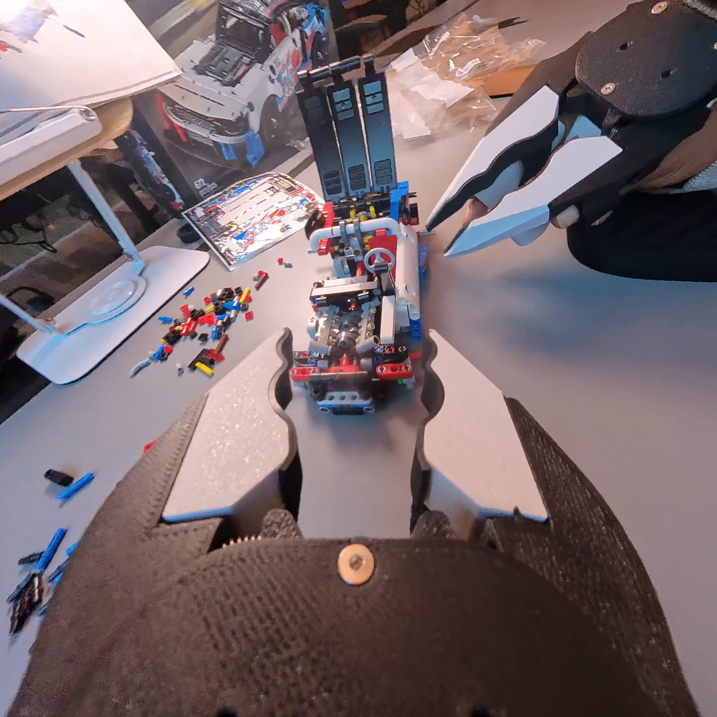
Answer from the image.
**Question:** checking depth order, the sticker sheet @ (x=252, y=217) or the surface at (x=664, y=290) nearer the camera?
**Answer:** The surface at (x=664, y=290).

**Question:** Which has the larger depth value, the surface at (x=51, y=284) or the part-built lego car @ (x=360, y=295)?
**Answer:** The surface at (x=51, y=284).

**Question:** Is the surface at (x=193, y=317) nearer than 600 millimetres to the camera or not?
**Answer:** Yes.

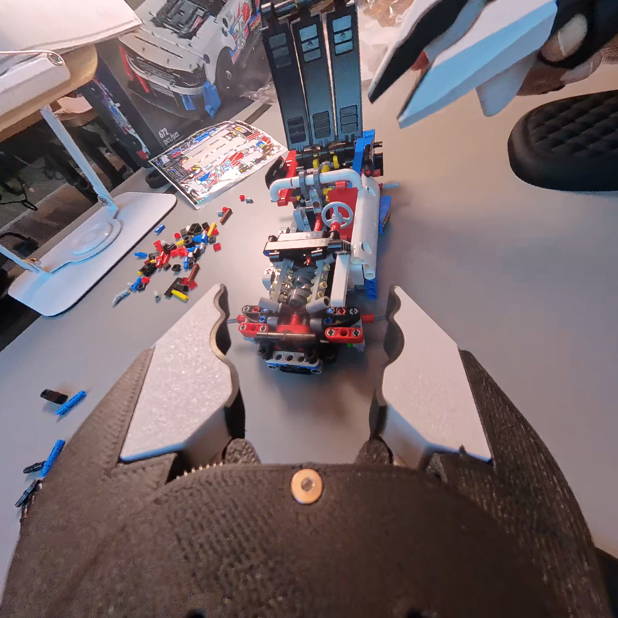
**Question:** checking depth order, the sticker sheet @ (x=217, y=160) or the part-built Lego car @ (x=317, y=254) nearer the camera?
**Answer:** The part-built Lego car.

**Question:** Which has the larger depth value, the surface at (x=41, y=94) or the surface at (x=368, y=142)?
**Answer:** The surface at (x=41, y=94).

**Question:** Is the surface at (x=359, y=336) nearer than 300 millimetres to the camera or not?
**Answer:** Yes.

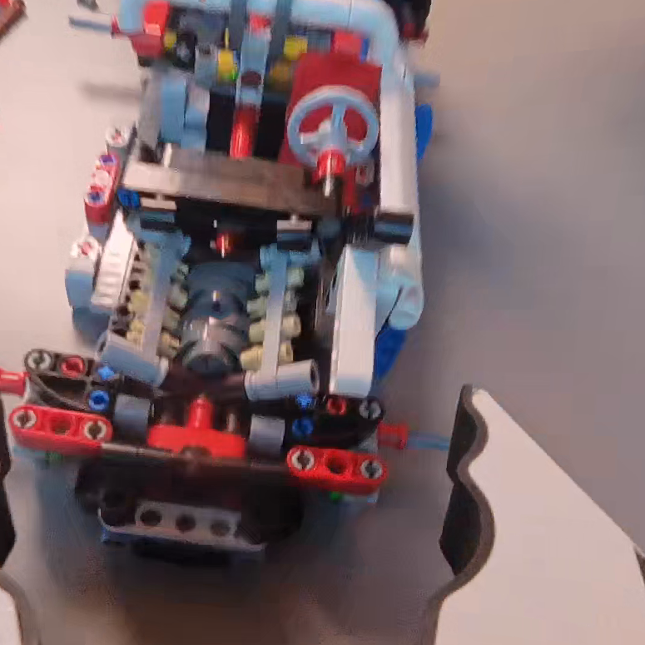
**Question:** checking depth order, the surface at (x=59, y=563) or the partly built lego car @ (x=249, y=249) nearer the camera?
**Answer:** The surface at (x=59, y=563).

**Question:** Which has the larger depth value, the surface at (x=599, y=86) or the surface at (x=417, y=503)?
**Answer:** The surface at (x=599, y=86).

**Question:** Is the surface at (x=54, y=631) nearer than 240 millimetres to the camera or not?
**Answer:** Yes.

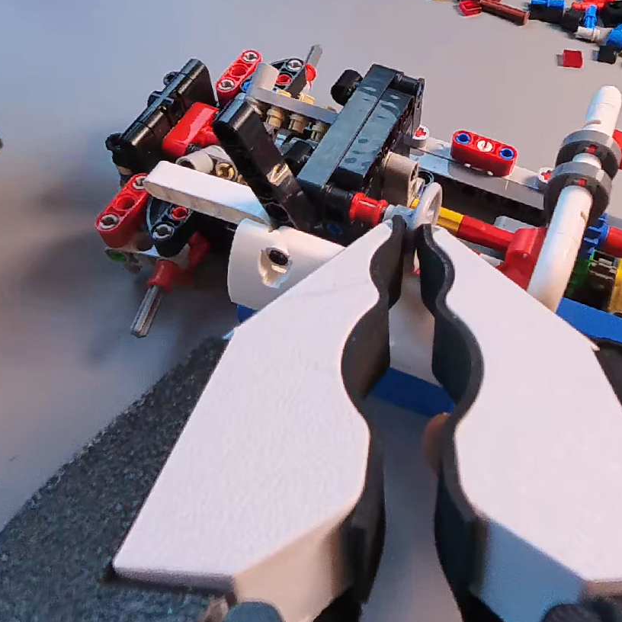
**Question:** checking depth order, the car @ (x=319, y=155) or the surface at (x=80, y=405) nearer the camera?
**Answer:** The car @ (x=319, y=155).

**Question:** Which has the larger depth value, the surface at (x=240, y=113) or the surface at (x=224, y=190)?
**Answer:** The surface at (x=224, y=190).

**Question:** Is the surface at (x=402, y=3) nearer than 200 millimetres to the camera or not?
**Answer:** No.

